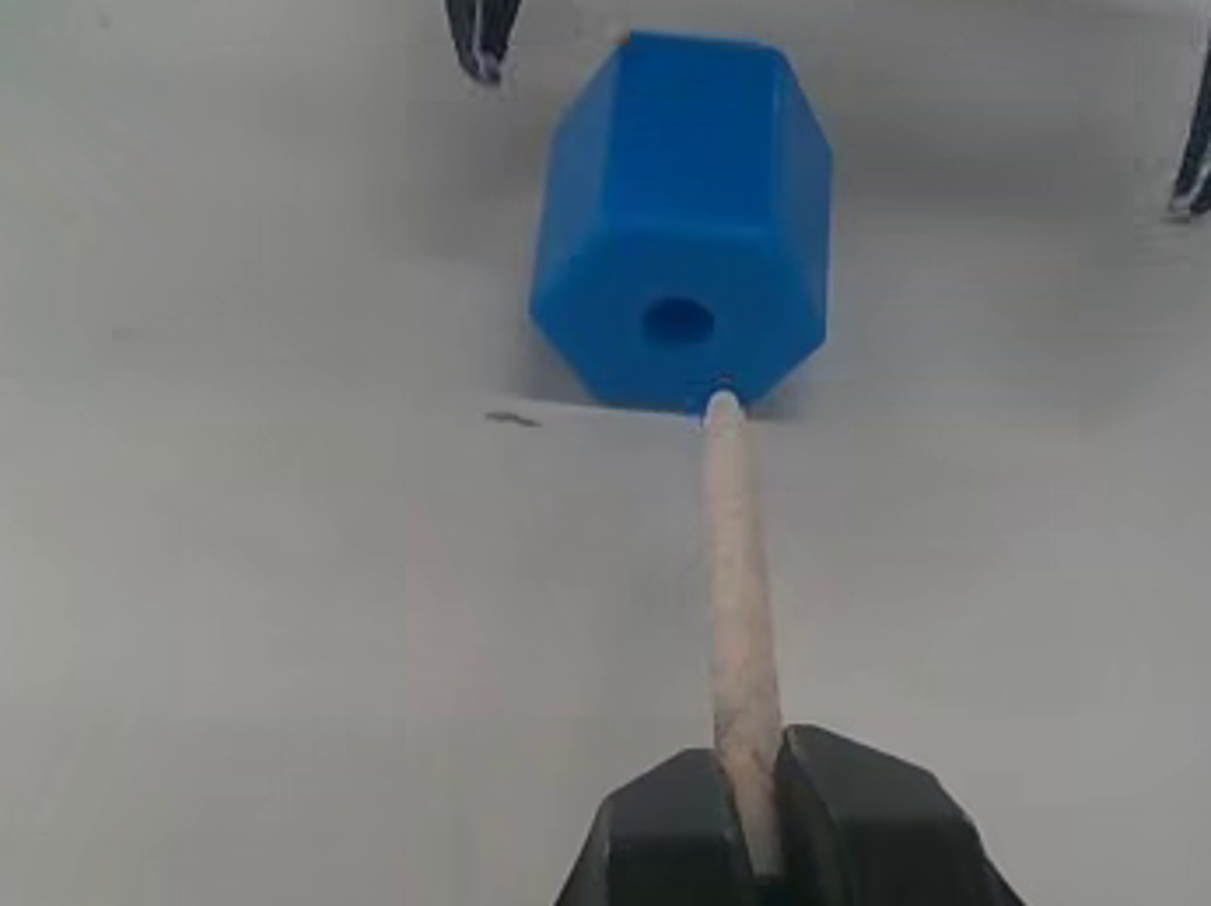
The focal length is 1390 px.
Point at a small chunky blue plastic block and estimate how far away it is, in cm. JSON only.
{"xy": [687, 187], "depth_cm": 14.0}
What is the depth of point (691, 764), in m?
0.089
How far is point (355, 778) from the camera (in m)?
0.136
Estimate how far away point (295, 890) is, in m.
0.130
